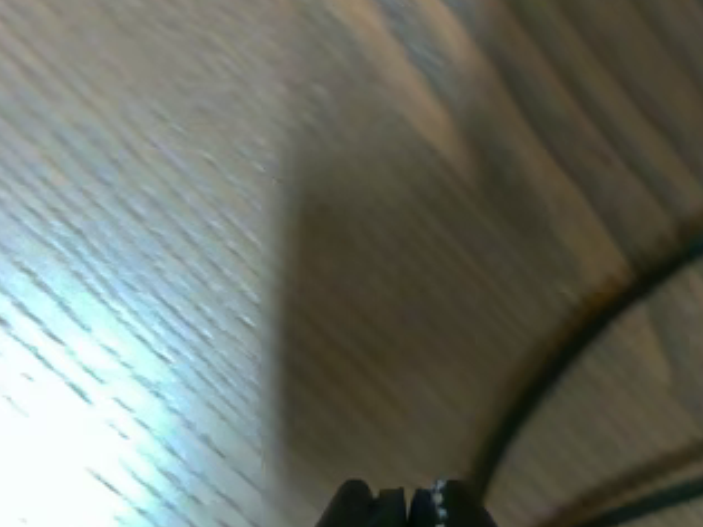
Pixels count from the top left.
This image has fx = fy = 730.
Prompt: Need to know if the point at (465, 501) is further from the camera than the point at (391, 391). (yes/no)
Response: no

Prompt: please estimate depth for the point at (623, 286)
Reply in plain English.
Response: Approximately 14.7cm.

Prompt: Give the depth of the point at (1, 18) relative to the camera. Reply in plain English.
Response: 13.3cm, roughly.

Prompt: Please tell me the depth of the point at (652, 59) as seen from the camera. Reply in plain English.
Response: The depth is 14.4cm.

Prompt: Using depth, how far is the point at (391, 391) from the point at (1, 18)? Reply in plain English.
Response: Around 9.9cm.

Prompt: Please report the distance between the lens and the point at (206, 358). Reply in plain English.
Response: Maybe 14.1cm.

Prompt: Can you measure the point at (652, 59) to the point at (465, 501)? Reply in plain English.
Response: I get 10.4cm.

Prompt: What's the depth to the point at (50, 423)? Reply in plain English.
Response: 14.0cm.

